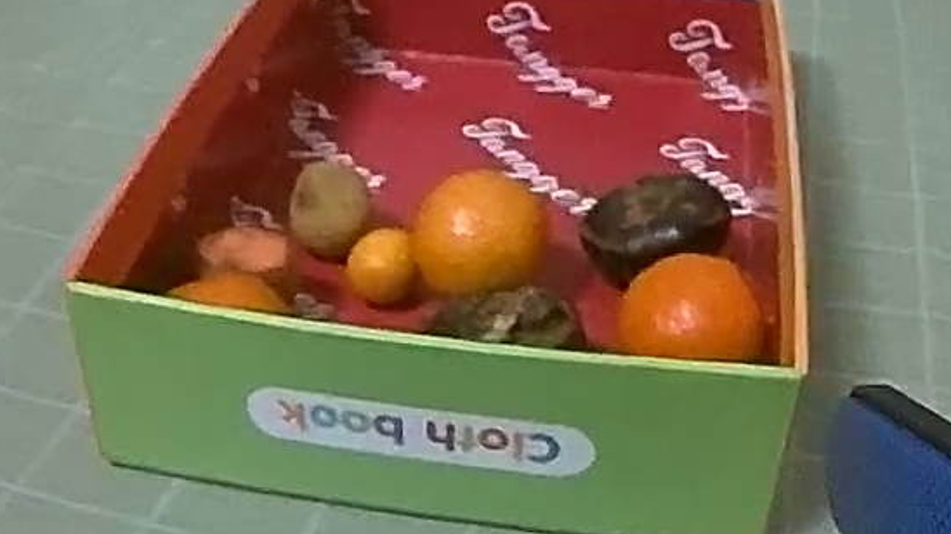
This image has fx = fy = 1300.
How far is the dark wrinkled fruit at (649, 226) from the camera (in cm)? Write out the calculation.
True size: about 4.2 cm
Edges: (585, 251), (725, 197)
Size in the image = sqrt((725 - 585)^2 + (251 - 197)^2) = 150 px
Depth = focal length * true size / size in the image = 1300 * 4.2 / 150 = 36.4 cm
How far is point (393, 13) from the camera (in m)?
0.479
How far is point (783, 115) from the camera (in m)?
0.347
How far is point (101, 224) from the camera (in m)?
0.293
